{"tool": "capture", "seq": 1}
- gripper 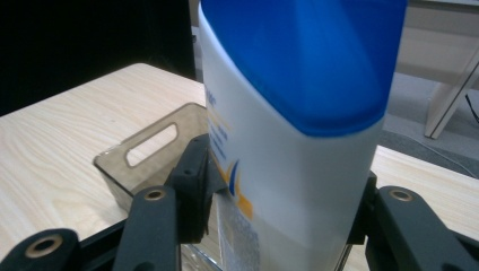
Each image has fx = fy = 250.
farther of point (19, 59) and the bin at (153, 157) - point (19, 59)
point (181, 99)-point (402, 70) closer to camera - point (181, 99)
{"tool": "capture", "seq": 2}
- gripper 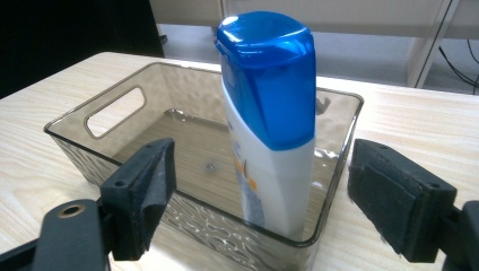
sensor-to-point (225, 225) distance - 0.150 metres
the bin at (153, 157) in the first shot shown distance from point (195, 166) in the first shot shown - 0.284 metres
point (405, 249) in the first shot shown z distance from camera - 0.052 metres
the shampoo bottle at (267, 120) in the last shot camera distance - 0.090 metres
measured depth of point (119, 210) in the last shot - 0.066 metres
